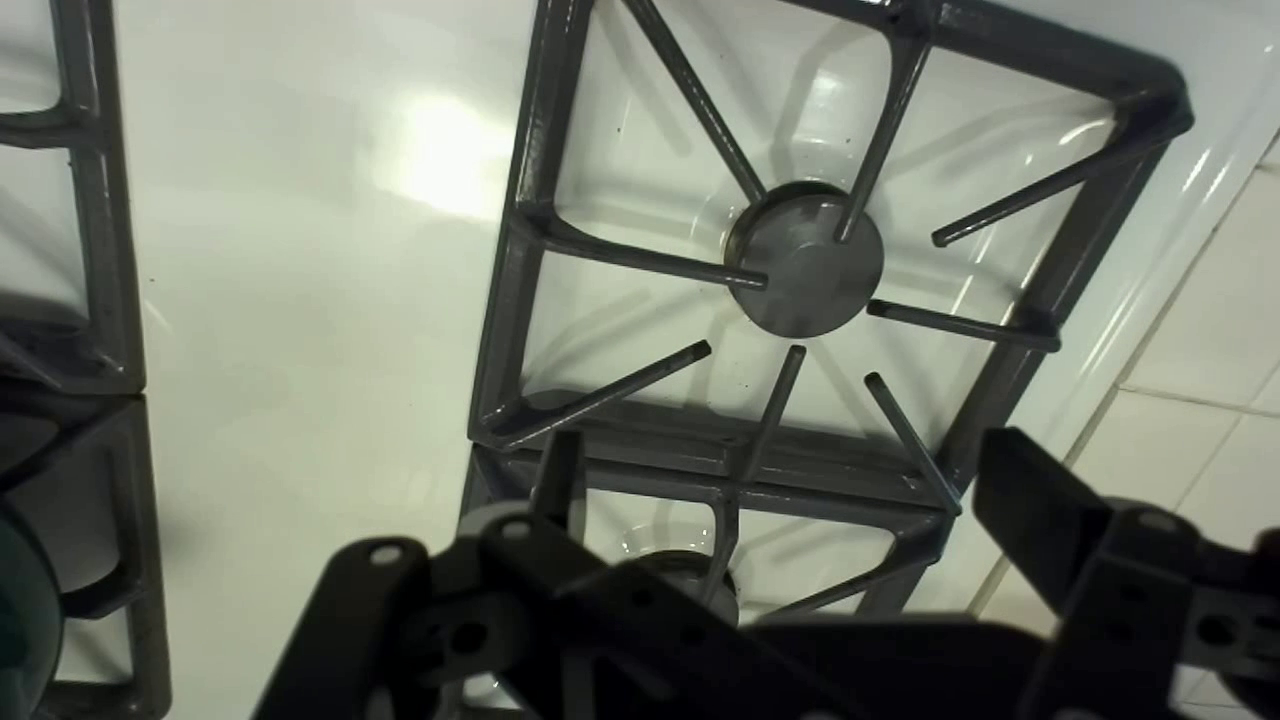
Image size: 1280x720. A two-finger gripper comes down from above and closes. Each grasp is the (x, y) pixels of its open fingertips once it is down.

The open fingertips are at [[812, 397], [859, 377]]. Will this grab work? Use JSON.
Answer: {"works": false, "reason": "finger_hits_object"}

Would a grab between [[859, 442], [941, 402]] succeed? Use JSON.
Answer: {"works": true}

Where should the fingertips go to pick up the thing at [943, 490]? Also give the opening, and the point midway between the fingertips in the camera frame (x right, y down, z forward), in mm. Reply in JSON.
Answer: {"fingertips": [[867, 428], [920, 399]], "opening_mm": 29, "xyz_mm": [124, 24, 367]}

